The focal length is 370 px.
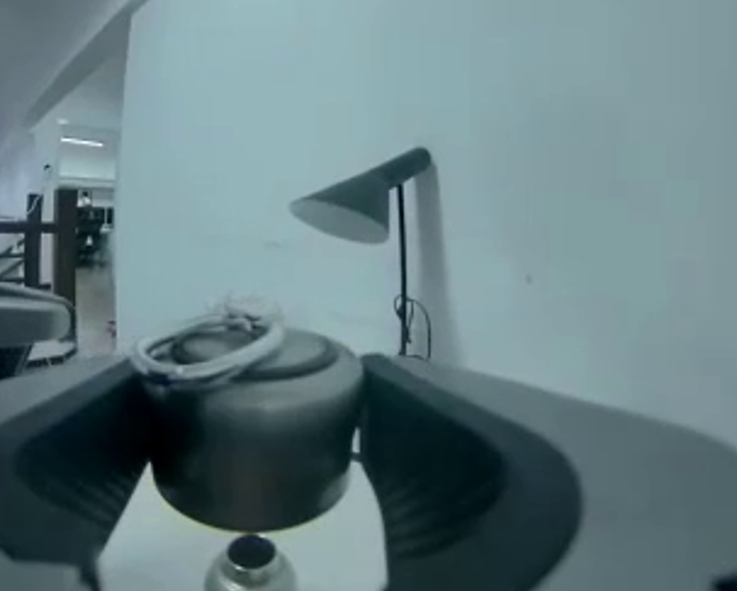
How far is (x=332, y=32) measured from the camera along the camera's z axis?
692mm

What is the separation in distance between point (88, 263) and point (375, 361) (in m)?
6.145

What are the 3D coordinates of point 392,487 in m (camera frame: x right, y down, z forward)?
(0.009, 0.055, 0.109)

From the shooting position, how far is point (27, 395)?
63 millimetres

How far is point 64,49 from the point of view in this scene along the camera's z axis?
1567 mm

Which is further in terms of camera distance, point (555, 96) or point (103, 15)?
point (103, 15)

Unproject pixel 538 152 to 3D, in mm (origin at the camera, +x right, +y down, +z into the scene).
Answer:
(285, -211, 569)

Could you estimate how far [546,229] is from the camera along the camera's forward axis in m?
0.593

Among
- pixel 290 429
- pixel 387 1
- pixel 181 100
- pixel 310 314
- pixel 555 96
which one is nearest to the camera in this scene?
pixel 290 429

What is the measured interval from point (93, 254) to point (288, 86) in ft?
18.019

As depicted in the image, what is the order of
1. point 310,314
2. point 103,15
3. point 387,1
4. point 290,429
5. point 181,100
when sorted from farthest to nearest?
point 103,15 → point 181,100 → point 310,314 → point 387,1 → point 290,429

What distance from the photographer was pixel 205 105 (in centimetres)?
94.5

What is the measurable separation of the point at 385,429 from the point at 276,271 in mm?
819

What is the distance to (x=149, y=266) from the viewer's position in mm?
1228

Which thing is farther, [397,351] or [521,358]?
[397,351]

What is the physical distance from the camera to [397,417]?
10.5cm

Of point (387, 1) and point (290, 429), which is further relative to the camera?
point (387, 1)

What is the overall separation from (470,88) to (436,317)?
1.354 feet

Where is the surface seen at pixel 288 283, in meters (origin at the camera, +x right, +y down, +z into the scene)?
(-0.188, -0.025, 0.877)

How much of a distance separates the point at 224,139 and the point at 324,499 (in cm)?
102.9

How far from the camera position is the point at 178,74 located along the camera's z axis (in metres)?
0.997

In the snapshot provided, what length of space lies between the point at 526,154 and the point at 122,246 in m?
1.528

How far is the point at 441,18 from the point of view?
1.907 feet
